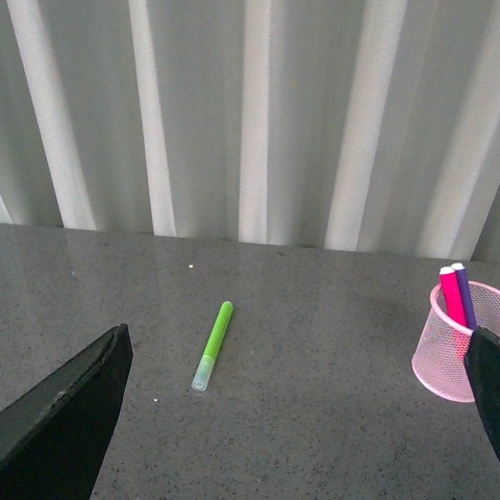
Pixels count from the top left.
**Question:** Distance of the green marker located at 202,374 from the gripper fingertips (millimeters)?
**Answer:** 357

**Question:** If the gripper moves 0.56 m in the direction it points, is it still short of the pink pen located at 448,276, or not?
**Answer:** No

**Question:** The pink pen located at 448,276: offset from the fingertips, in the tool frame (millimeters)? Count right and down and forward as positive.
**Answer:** +185, +158, +274

